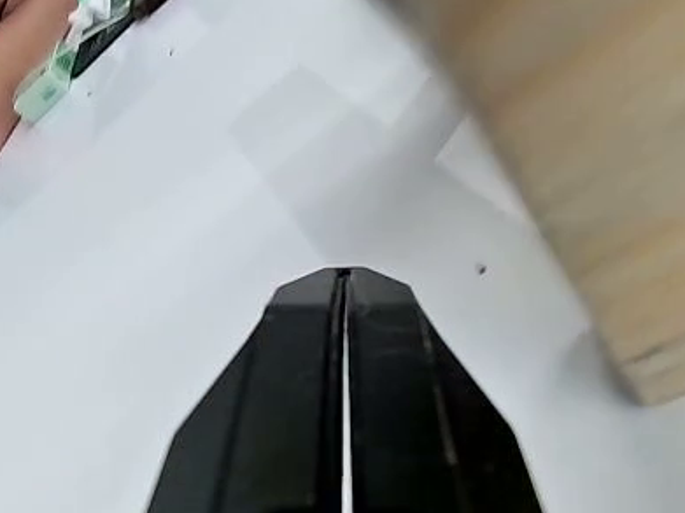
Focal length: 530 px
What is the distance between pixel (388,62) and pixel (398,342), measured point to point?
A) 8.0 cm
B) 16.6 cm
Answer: B
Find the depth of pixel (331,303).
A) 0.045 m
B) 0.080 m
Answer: B
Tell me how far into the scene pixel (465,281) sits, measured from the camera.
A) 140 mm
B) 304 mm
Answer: A
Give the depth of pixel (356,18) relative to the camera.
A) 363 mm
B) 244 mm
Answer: B
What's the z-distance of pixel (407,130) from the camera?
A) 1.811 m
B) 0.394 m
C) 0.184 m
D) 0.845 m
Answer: C
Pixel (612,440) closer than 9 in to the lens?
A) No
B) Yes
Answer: B
